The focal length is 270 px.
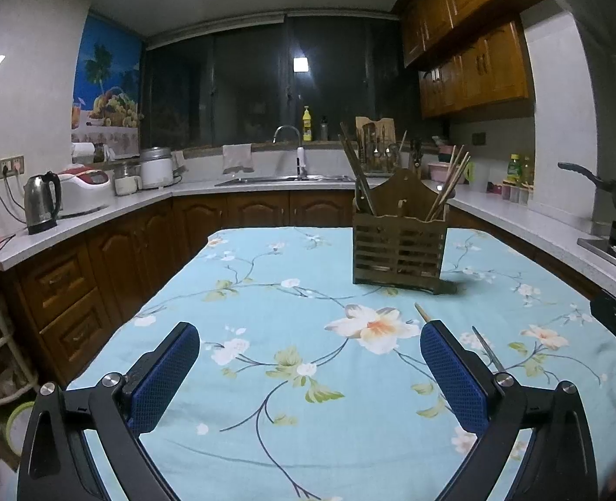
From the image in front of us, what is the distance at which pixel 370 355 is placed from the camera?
0.270 m

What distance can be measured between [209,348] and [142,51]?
2764mm

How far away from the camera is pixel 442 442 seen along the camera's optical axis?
155 millimetres

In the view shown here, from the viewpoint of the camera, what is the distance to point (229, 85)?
1.859 meters

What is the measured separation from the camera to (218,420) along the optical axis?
18.8 centimetres

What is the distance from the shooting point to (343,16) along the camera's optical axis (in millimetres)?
1603

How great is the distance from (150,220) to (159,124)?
127.0cm

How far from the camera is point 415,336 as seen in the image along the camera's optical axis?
29.3 cm

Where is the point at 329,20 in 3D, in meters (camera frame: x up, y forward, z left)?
(1.914, 1.628, -0.180)

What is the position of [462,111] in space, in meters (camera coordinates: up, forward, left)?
(0.832, 1.271, -0.937)

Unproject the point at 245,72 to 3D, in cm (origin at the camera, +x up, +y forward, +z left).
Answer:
(146.4, 182.2, 51.7)

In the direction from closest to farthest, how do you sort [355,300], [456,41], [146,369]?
[146,369] < [355,300] < [456,41]

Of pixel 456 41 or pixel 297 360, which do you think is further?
pixel 456 41

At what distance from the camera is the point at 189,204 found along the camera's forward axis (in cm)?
144.9

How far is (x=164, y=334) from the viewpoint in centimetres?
29.4

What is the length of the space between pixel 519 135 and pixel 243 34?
2.201m

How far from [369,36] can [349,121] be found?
835 mm

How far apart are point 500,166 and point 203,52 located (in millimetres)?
2446

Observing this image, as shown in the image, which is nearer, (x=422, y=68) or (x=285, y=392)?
(x=285, y=392)

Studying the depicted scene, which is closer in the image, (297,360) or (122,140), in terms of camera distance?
(297,360)

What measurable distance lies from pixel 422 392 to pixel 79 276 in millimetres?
1091

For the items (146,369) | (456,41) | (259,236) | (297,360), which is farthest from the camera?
(456,41)

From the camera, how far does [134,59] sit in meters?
1.552
